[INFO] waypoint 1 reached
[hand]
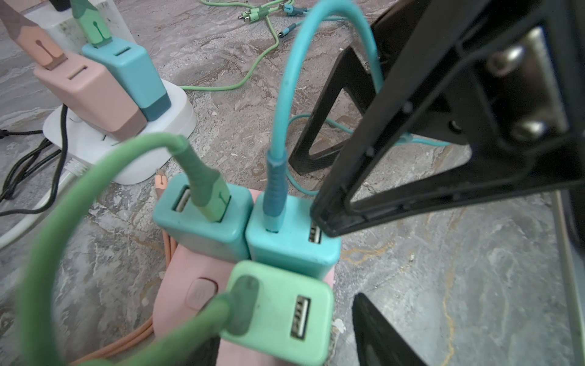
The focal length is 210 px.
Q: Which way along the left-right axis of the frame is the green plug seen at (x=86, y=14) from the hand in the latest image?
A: left
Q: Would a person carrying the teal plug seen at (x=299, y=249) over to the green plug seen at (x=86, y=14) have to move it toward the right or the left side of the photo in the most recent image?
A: left
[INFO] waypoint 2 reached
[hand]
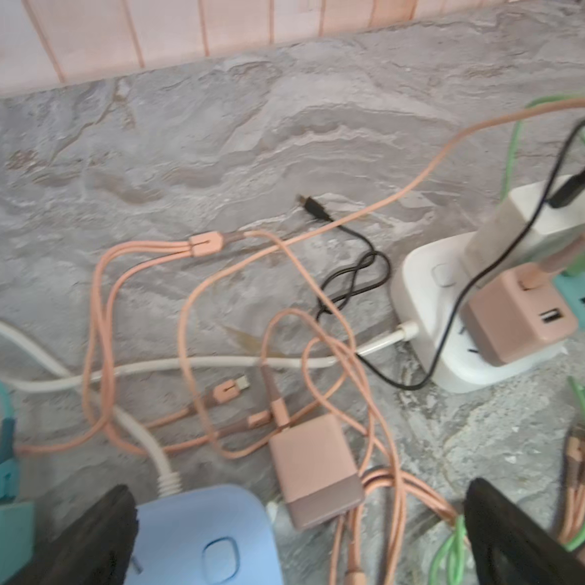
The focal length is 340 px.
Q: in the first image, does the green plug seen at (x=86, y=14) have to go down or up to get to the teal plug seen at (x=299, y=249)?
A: down
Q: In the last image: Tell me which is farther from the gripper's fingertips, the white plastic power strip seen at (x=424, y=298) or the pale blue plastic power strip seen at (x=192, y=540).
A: the white plastic power strip
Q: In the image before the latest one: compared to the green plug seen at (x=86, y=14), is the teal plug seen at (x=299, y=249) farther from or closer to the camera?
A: closer
